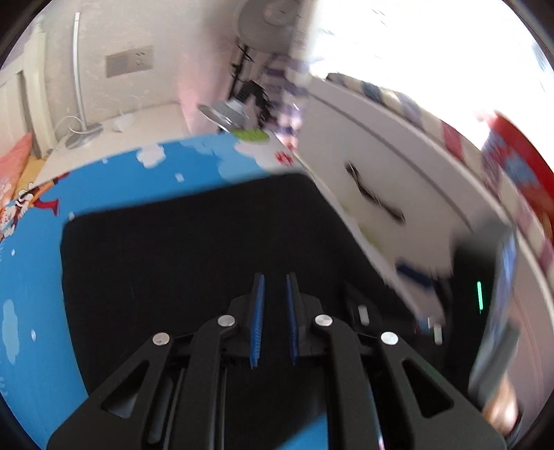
Estimate the camera's range to pixel column 310, row 199. 8.9 inches
Estimate the camera's range to pixel column 130, row 140. 17.2 inches
Estimate the camera's range to pixel column 234, row 234. 7.5 inches
